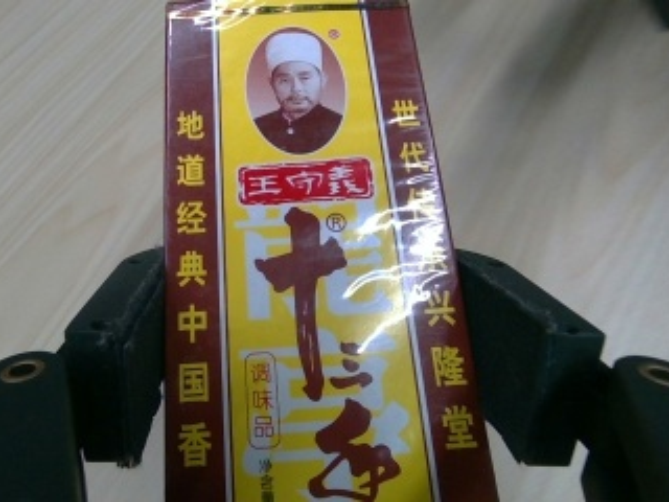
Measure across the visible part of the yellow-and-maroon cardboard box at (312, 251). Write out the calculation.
Real size ≈ 5.0 cm
Edge pixels: (166, 251), (452, 251)
Apparent size = 452 − 166 = 286 px
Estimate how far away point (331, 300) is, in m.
0.077
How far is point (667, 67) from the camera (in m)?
0.178
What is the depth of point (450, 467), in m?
0.070
